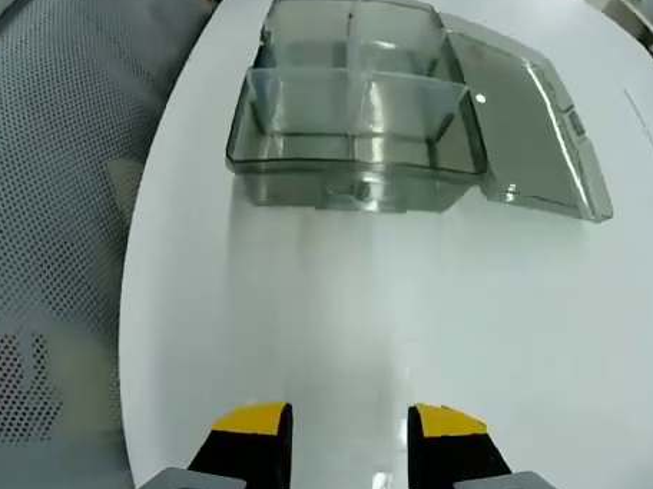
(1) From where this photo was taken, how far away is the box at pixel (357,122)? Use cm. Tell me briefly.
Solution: 16.7 centimeters from the camera.
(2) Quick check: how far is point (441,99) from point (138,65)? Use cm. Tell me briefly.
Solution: Close to 23.5 centimeters.
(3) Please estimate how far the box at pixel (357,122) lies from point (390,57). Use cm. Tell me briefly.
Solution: Estimated: 8.8 centimeters.
